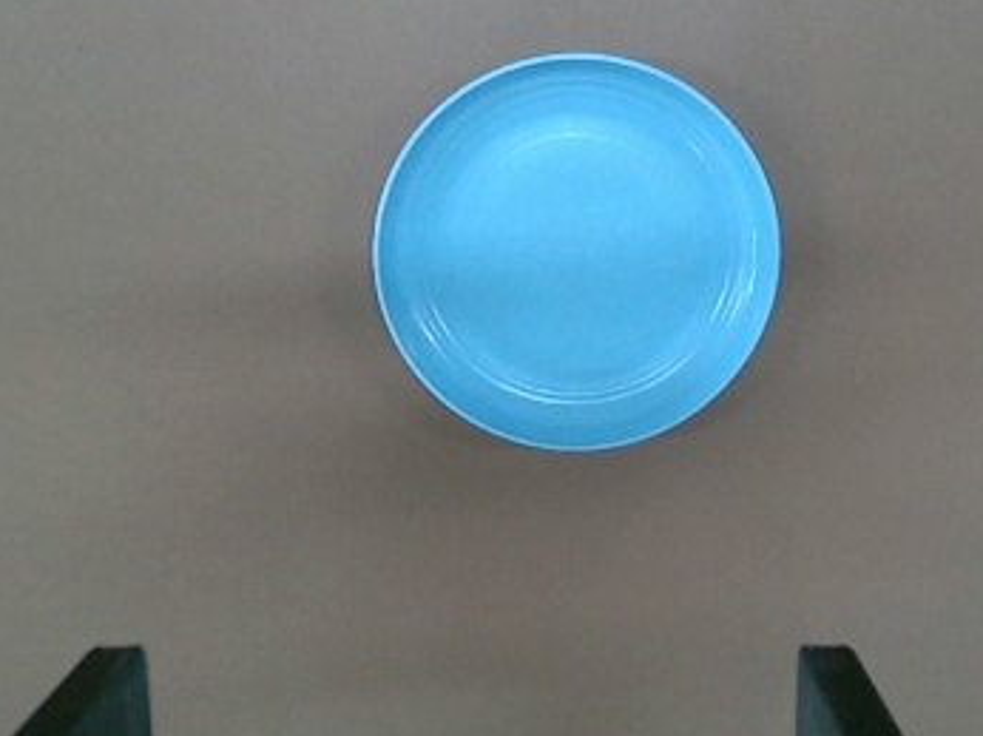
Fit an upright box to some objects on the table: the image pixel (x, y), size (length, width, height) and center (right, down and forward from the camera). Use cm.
- blue plate: [575, 251], [19.3, 19.0, 2.0], [4.2, -5.6, 54.4] cm

